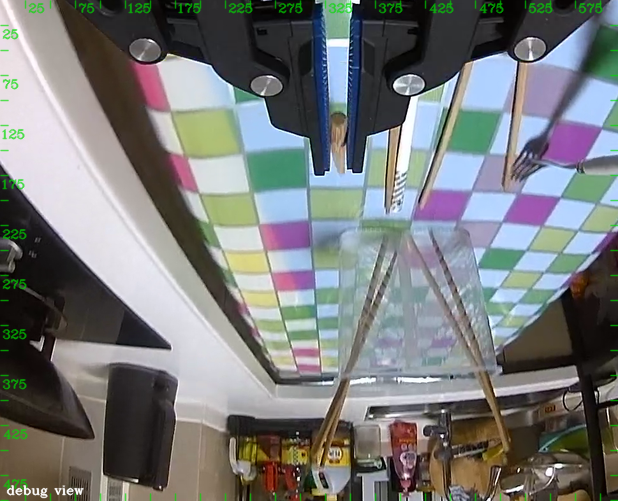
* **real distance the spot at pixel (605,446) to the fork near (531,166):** 137.1 cm
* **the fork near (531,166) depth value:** 30.8 cm
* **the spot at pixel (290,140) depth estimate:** 30.4 cm
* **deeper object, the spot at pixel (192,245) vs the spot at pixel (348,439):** the spot at pixel (348,439)
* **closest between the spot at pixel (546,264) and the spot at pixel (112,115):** the spot at pixel (112,115)
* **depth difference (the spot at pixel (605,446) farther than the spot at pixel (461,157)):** 68.4 cm
